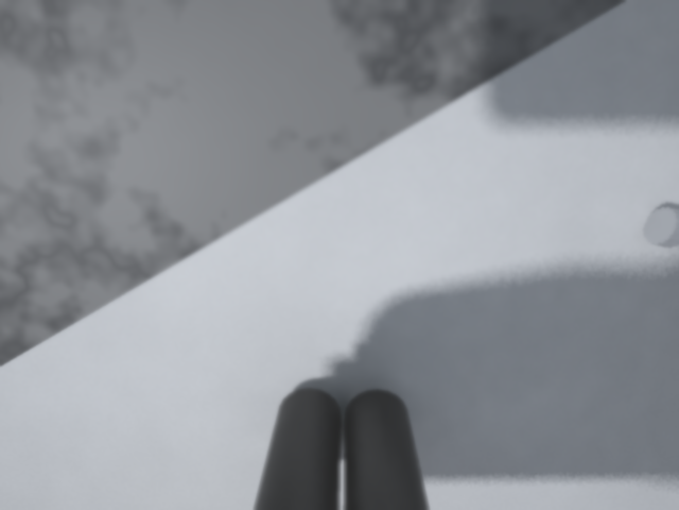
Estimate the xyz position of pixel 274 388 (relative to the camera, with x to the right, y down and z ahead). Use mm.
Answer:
(-14, 30, 92)

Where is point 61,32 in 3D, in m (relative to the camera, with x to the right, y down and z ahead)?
(-0.046, -0.037, 0.069)

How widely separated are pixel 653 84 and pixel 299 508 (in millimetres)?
91

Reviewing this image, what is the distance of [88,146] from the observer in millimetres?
75

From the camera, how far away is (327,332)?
8.8 centimetres

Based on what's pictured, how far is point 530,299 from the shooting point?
86 mm

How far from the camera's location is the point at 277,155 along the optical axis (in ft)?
0.249

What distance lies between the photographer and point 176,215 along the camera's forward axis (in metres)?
0.079

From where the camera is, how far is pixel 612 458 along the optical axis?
3.96 inches

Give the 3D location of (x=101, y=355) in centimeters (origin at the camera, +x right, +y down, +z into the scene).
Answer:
(-5.1, 2.1, 8.9)

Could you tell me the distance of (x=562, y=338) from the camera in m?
0.089

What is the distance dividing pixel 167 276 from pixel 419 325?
53 mm

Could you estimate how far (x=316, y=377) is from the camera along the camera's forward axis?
91mm

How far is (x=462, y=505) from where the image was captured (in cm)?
10.5
